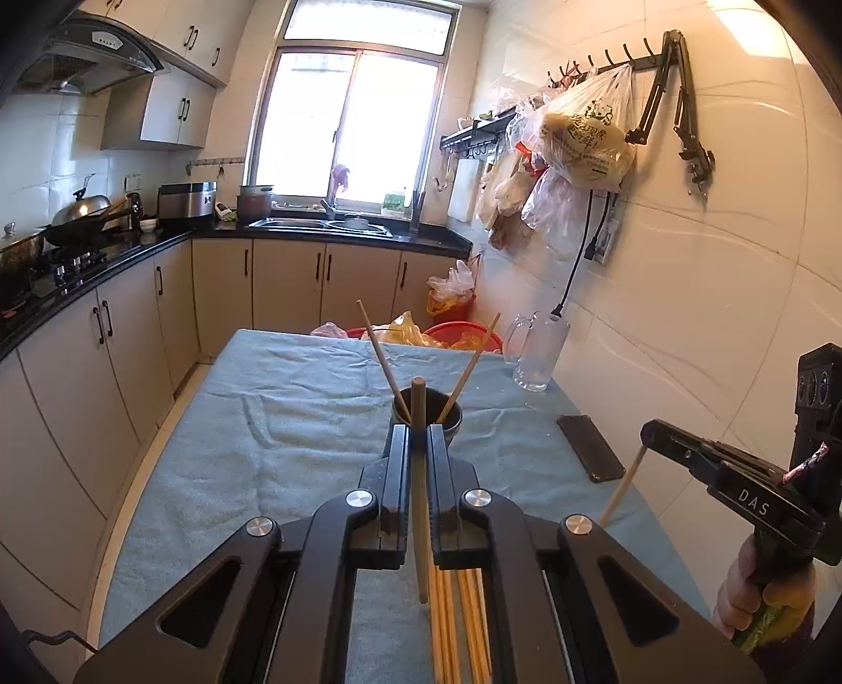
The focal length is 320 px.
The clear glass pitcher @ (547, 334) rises 14.6 cm from the table.
